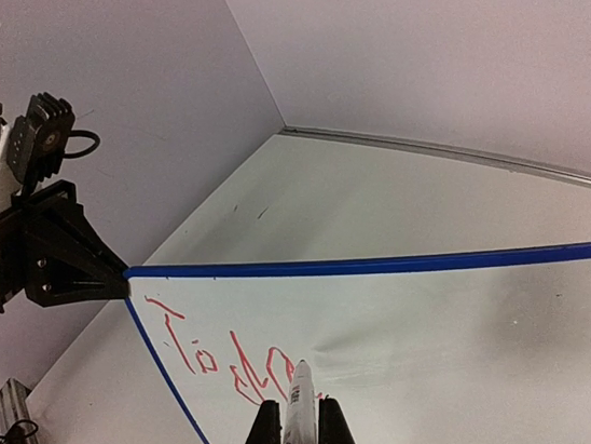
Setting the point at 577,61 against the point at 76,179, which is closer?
the point at 577,61

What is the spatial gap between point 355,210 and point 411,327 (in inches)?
13.78

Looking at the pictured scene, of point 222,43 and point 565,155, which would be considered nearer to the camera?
point 565,155

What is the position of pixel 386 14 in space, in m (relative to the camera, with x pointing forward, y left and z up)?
(0.450, -0.125, 0.287)

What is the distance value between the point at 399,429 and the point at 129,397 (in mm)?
367

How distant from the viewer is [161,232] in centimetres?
65.0

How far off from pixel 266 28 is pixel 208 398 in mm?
607

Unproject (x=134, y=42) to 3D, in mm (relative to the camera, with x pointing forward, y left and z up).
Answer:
(530, 268, 297)

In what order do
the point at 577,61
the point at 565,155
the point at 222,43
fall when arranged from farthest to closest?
the point at 222,43, the point at 565,155, the point at 577,61

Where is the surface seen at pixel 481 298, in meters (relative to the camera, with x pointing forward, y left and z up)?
(0.138, -0.077, -0.031)

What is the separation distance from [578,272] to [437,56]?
0.420m

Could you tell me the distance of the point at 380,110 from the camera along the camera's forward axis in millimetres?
590

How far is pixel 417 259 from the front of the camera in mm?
144

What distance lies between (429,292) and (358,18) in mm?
471

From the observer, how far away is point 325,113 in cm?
69.0

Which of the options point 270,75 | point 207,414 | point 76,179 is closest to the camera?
point 207,414

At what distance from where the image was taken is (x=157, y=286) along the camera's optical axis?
0.683ft

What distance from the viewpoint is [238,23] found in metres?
0.648

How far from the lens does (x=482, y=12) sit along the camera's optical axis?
359 mm

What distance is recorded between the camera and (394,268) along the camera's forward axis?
0.148 metres

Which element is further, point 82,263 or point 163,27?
point 163,27

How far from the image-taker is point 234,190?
0.656 m

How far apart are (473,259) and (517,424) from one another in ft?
0.376
